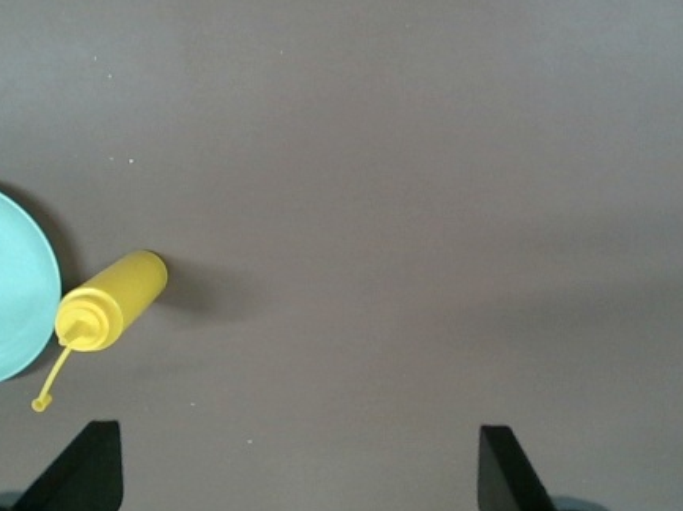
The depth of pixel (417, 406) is 0.604 m.
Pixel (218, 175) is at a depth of 0.554 m.
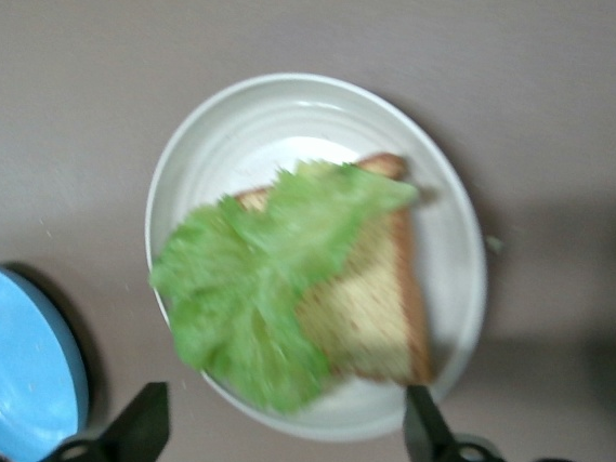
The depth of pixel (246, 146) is 0.244 m.
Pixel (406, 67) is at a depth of 0.209 m.
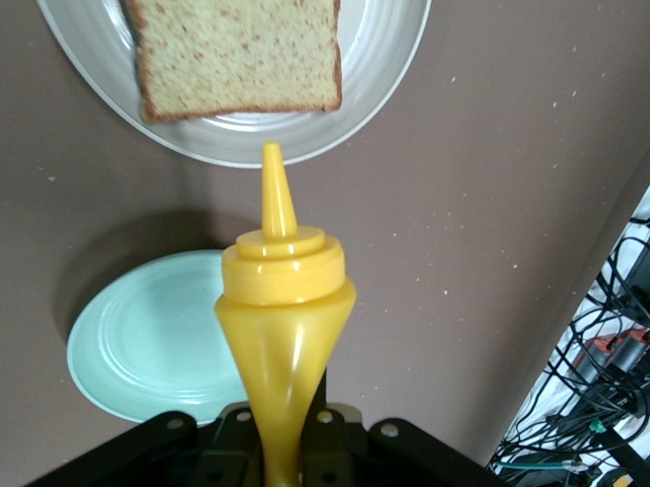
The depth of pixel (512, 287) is 0.460 m.
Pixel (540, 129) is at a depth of 0.343 m.
